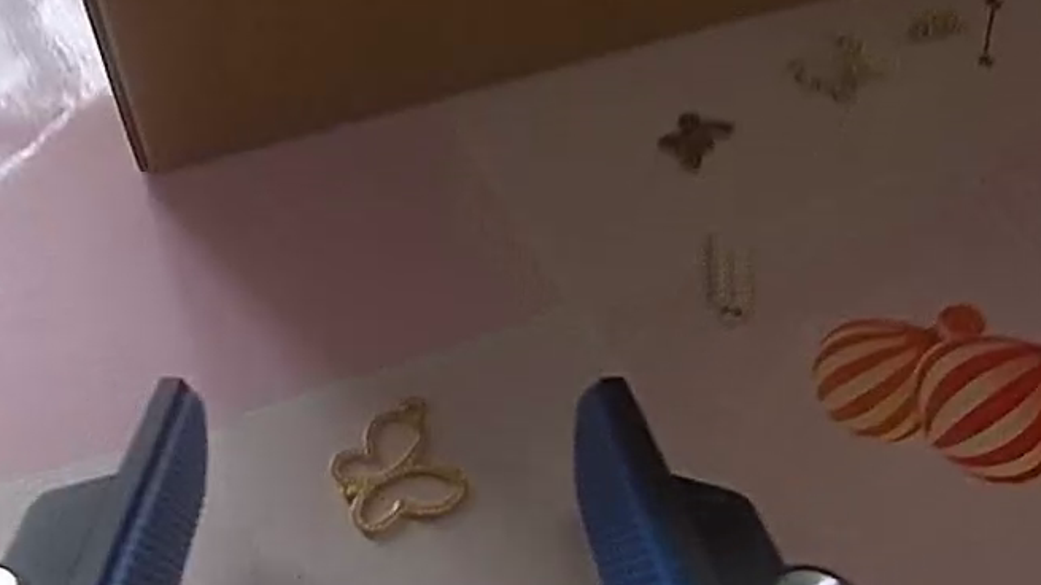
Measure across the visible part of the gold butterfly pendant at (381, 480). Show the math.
Real span ~ 1.4 cm
Edge pixels: (342, 500), (433, 455)
Apparent span = sqrt((433 - 342)**2 + (500 - 455)**2) = 102 px
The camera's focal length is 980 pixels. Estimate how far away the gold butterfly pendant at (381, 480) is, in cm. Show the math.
Distance = focal length * real span / apparent span = 980 * 1.4 / 102 = 13.5 cm
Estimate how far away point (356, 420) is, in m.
0.14
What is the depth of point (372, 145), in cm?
16.9
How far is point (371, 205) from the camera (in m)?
0.16
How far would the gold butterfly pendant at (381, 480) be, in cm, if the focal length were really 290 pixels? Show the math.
Distance = focal length * real span / apparent span = 290 * 1.4 / 102 = 4.0 cm
